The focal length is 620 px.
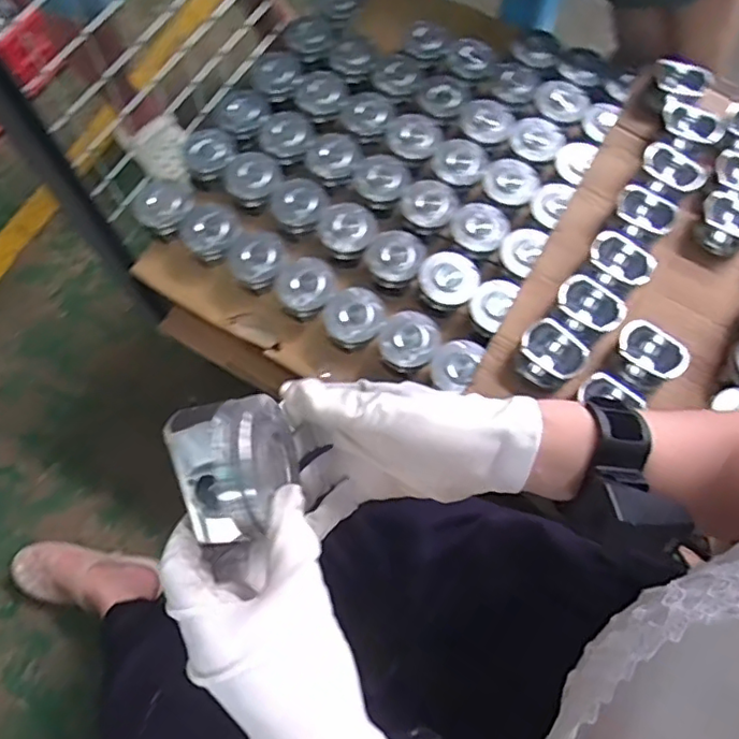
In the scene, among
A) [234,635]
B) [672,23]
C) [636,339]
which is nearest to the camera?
[234,635]

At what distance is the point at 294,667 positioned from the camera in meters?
0.290

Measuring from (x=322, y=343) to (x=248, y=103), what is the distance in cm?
36.7

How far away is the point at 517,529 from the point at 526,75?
68.7cm

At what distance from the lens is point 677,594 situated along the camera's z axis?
307 mm

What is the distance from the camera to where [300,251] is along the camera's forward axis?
857 millimetres

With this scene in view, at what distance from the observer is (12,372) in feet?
3.788

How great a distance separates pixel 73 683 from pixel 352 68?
3.477ft

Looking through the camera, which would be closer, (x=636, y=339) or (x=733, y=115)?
(x=636, y=339)

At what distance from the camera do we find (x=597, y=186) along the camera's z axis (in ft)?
2.745

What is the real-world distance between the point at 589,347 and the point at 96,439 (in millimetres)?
875

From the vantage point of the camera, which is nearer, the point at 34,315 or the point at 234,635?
the point at 234,635

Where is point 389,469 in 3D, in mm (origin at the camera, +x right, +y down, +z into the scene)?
(12, 59, 362)

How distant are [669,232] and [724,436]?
49.9 cm

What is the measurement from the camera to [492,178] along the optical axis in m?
0.844

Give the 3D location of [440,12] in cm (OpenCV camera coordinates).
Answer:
(11.6, -57.8, 100.7)

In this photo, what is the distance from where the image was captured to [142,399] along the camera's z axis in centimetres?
119.0

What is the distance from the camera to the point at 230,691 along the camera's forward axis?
28.4 cm

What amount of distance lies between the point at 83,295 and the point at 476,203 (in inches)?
31.48

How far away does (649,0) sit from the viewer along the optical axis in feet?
2.965

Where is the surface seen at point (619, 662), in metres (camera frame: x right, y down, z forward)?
(0.125, 0.146, 0.311)

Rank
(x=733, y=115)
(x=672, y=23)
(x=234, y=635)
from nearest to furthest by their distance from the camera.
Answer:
(x=234, y=635)
(x=733, y=115)
(x=672, y=23)

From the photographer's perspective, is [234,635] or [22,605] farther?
[22,605]
